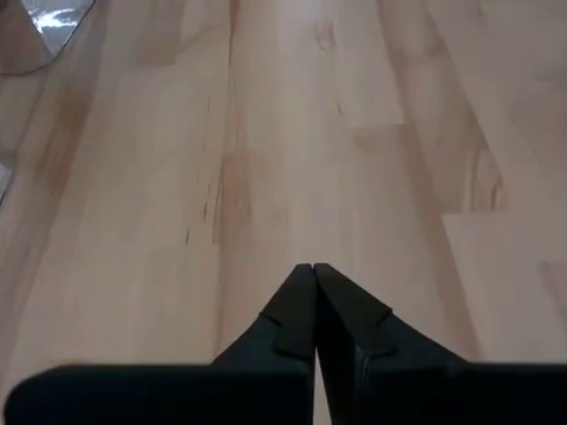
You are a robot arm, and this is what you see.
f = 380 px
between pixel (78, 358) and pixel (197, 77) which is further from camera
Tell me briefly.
It's pixel (197, 77).

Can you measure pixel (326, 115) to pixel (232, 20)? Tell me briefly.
Approximately 0.153 m.

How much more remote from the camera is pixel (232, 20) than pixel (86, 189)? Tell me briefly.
Looks like 0.100 m.

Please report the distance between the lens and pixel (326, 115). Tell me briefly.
Estimated at 0.292 m.

